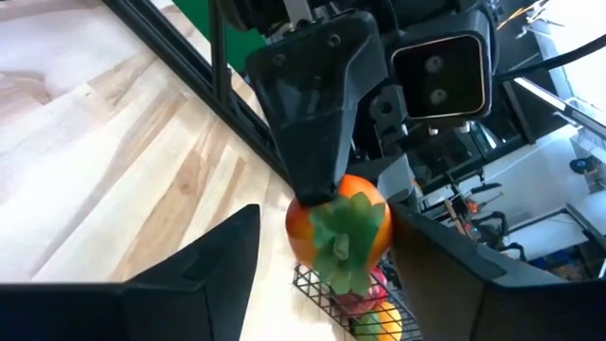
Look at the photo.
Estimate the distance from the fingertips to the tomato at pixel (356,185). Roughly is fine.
0.02 m

